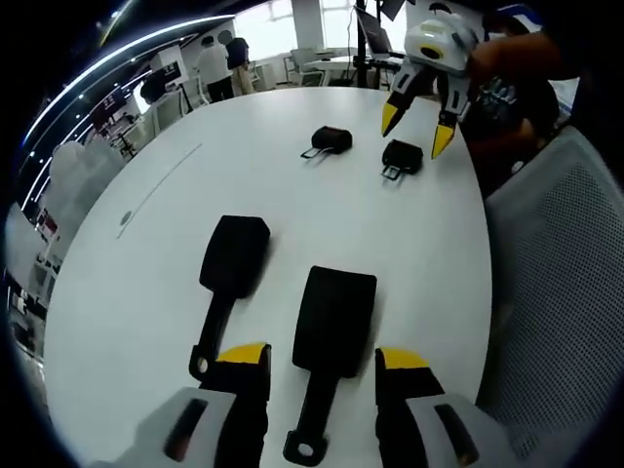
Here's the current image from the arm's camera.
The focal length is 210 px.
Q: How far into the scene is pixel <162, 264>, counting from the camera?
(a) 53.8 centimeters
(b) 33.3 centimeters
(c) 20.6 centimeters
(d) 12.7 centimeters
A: c
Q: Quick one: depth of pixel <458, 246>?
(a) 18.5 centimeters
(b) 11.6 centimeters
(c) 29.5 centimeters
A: a
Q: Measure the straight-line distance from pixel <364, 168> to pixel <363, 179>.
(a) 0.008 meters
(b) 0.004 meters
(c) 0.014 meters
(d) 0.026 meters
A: d
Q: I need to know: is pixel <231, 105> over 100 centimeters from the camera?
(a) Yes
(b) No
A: b
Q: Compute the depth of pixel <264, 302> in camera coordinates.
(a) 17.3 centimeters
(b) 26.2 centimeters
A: a
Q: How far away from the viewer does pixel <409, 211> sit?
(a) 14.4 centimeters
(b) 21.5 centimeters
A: b
